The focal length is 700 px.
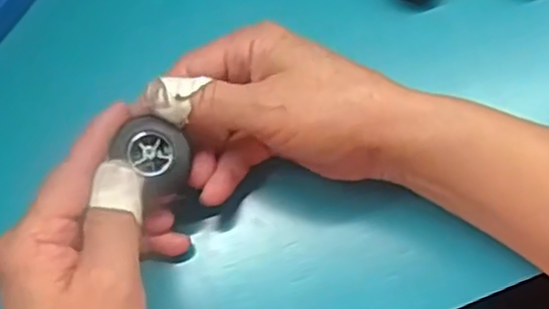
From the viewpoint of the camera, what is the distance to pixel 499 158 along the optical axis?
30.7 centimetres

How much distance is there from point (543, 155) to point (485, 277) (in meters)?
0.08

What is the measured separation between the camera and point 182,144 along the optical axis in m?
0.33

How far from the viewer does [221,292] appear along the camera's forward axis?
0.36 meters

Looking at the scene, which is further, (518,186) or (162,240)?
(162,240)

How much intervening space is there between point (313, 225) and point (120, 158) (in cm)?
10.6

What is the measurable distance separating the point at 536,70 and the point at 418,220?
127mm

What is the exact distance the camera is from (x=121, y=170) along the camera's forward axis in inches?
12.42

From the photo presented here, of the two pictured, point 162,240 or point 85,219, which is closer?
point 85,219

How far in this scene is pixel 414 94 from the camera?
0.31m

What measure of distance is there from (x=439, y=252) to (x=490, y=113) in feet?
0.27

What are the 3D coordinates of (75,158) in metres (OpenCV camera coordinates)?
(-0.087, 0.002, 0.316)

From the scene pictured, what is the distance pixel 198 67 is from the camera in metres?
0.34

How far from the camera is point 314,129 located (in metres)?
0.31

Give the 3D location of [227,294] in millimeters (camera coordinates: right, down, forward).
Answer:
(-23, 71, 359)

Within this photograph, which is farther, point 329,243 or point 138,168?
point 329,243

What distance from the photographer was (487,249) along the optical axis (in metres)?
0.35

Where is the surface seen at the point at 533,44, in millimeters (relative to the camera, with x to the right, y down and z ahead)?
(157, -66, 412)

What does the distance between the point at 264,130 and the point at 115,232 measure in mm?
77

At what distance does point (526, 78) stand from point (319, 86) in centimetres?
16.2

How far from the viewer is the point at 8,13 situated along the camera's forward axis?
0.41 meters
